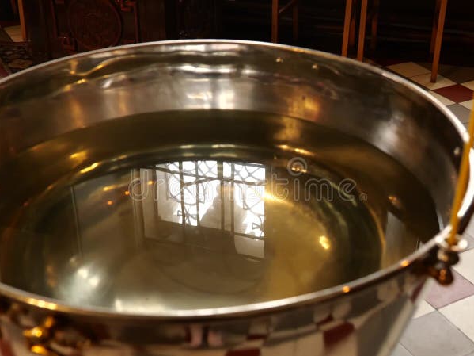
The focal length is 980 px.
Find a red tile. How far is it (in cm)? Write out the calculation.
Pixel: (450, 292)
Edges: (426, 300), (472, 285)
Span in pixels = √((472 − 426)² + (300 − 285)²) = 48 px
Real span ≈ 11.2 cm
Depth = focal length × real span / span in pixels = 980 × 11.2 / 48 = 228.7 cm
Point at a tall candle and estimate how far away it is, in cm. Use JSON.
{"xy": [472, 129], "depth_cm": 117.7}
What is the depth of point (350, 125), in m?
1.75
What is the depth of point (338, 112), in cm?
175.6
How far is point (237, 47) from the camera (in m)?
1.76
